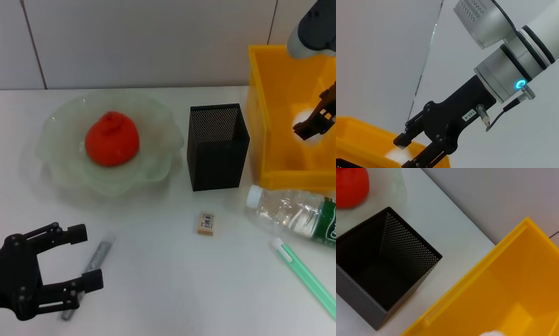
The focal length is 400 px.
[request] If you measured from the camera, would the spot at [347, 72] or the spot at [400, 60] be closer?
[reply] spot at [347, 72]
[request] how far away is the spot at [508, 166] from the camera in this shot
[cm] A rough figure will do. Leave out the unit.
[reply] 86
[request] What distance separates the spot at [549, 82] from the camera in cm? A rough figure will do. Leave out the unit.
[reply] 85
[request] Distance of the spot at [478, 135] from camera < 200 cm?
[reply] yes
